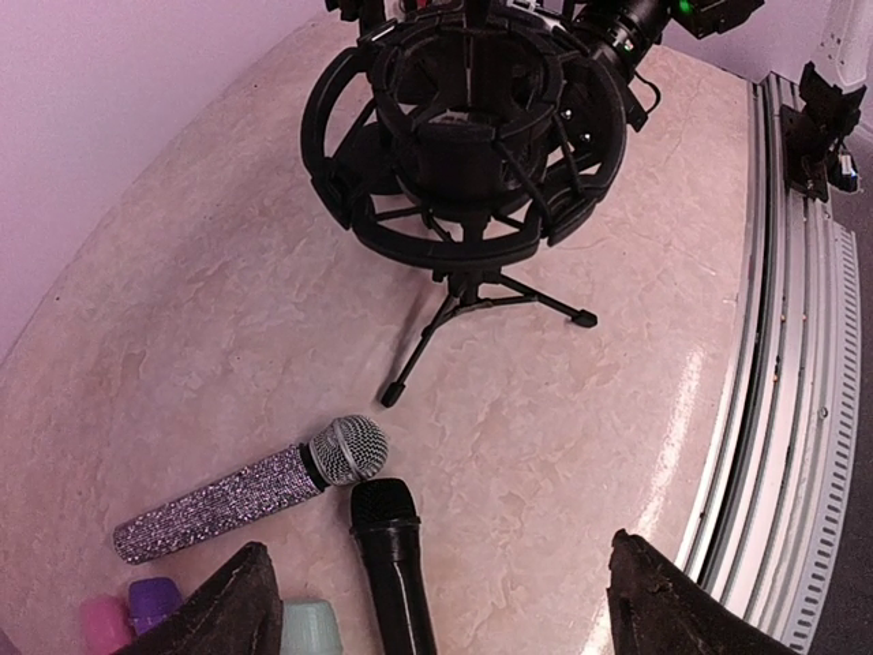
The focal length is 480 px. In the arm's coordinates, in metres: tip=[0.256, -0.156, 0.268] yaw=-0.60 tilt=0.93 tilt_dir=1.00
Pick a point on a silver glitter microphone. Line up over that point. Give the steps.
Silver glitter microphone: at (347, 453)
Spot straight below the gripper: (458, 560)
Gap right in the picture ≈ -0.073 m
Gap up in the picture ≈ 0.073 m
Picture right, in the arm's axes = (cos(yaw), sin(yaw)) = (cos(-0.60), sin(-0.60)) = (0.825, -0.565)
Picture up, in the arm's axes = (-sin(yaw), cos(yaw)) = (0.565, 0.825)
Move = gap right × picture right + gap up × picture up = -0.073 × (0.825, -0.565) + 0.073 × (0.565, 0.825) = (-0.019, 0.101) m
Goal = tip + move = (0.256, -0.156) + (-0.019, 0.101) = (0.237, -0.055) m
Length of the move = √((-0.019)² + 0.101²) = 0.103 m
Lined up before moving (within 0.02 m)? 0.103 ≥ 0.02, so no
